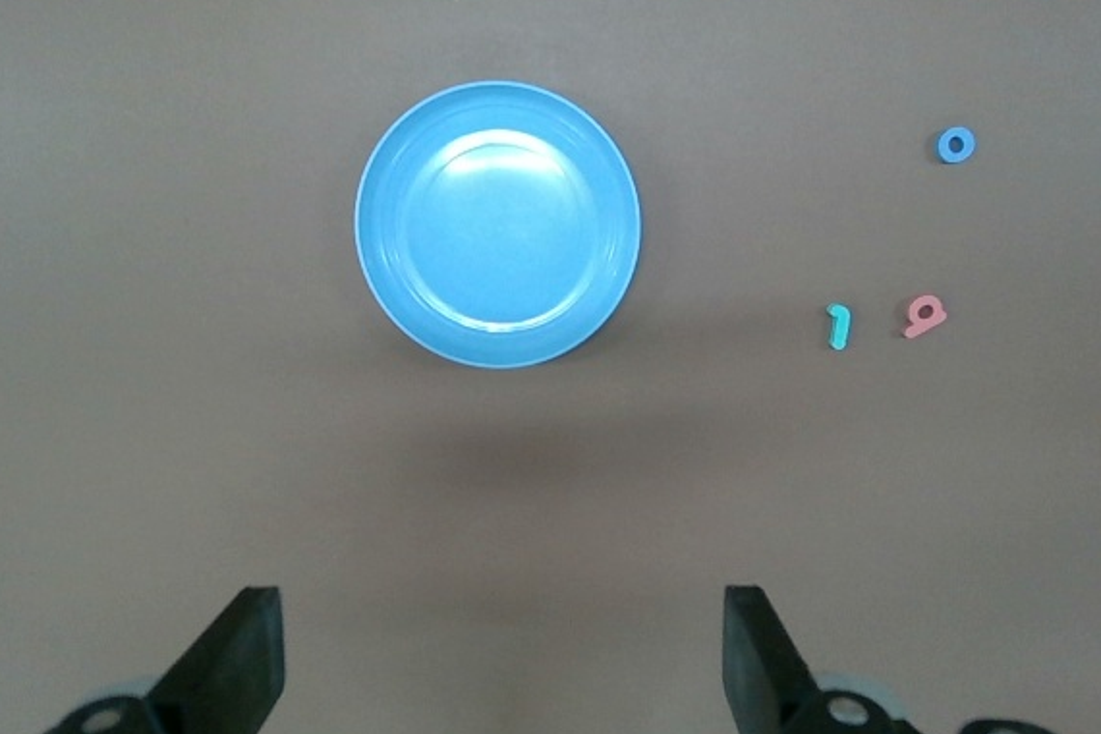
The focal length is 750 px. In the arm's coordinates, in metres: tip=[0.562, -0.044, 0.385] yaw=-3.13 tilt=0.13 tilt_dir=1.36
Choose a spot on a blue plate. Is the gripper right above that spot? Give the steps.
Blue plate: pixel (497, 215)
Spot straight below the gripper: (553, 290)
Gap right in the image ≈ -0.039 m
Gap up in the image ≈ 0.053 m
Image right, in the arm's axes = (cos(yaw), sin(yaw)) = (cos(-3.13), sin(-3.13)) = (-1.000, -0.012)
Image up, in the arm's axes = (-sin(yaw), cos(yaw)) = (0.012, -1.000)
Move = gap right × image right + gap up × image up = -0.039 × (-1.000, -0.012) + 0.053 × (0.012, -1.000) = (0.040, -0.053) m
New position = tip + move = (0.562, -0.044) + (0.040, -0.053) = (0.602, -0.097) m
Distance to move = √(0.040² + (-0.053)²) = 0.066 m
Lined up (within 0.02 m)? 0.066 ≥ 0.02, so no
